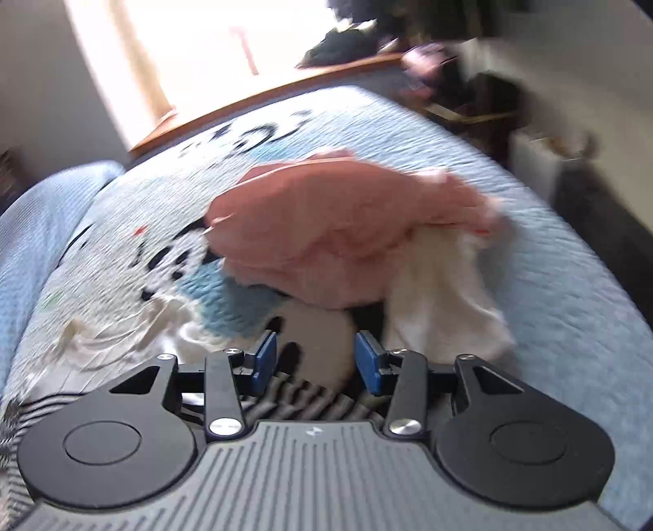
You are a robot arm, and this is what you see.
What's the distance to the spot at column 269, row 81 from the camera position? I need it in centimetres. Depth: 139.2 centimetres.
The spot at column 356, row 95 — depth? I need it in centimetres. 70.8 centimetres.
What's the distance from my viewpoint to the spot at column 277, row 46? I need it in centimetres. Roughly 171.6 centimetres from the viewpoint.
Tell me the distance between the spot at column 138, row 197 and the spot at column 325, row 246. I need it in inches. They're about 23.5 inches apart.
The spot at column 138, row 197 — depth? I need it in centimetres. 63.0 centimetres, roughly.
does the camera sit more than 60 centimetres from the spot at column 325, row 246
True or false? False
